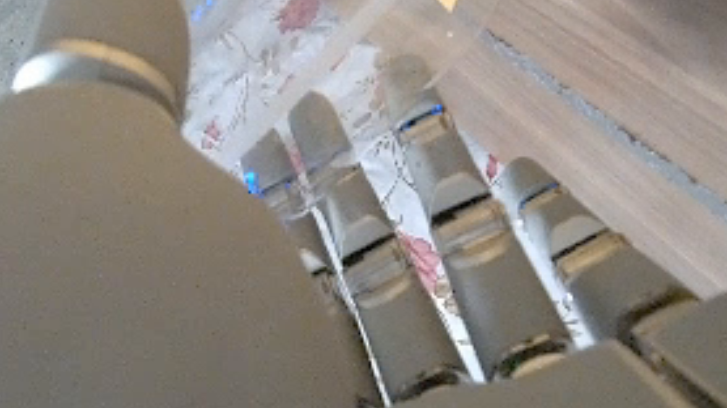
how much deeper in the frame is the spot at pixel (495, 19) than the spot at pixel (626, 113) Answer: 42 millimetres.
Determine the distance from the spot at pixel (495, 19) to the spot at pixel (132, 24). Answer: 243 millimetres.
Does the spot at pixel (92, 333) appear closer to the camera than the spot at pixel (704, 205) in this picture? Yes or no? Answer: Yes.
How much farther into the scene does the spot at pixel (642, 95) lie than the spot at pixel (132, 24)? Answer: 149 millimetres.
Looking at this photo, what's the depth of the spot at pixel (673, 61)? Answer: 196 millimetres.
